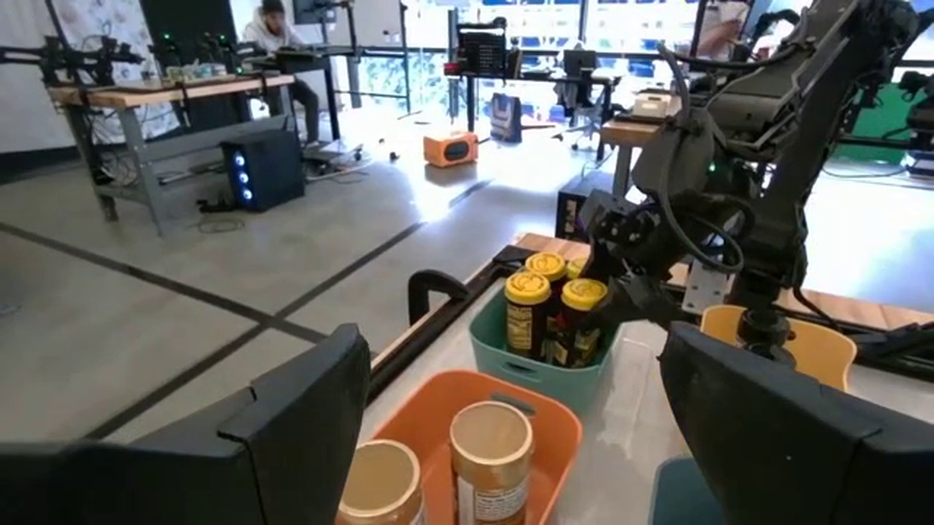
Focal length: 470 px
Getting the fingertips onto the teal bin located at column 569, row 385 requires moving 3.3 inches right, 8.1 inches down and 11.5 inches forward.
Only counting the approach direction, the yellow-lidded spice jar located at column 491, row 429 is forward of the fingertip plane by 7.2 inches.
In the gripper's frame, the yellow-lidded spice jar located at column 491, row 429 sits relative to its pointing line, up or down, at 6.7 inches down.
Relative to the end effector, the lid located at column 527, row 285 falls on the right.
The TCP must translate sideways to align with the dark spice jar located at column 575, row 344, by 4.1 inches right.
The along-axis distance from the fingertips to the dark spice jar located at column 575, row 344 works out to 14.5 inches.
